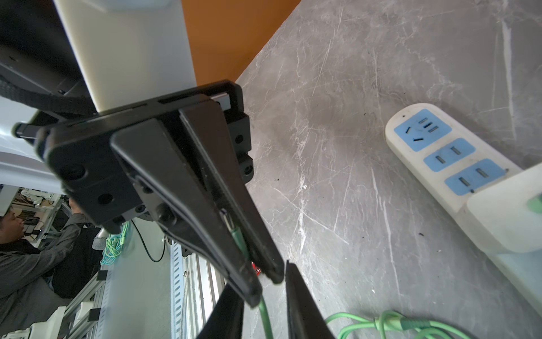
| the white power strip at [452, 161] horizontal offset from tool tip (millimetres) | right 163 |
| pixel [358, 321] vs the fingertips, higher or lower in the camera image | lower |
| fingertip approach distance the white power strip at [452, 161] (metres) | 0.09 |
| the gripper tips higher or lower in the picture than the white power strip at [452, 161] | lower |
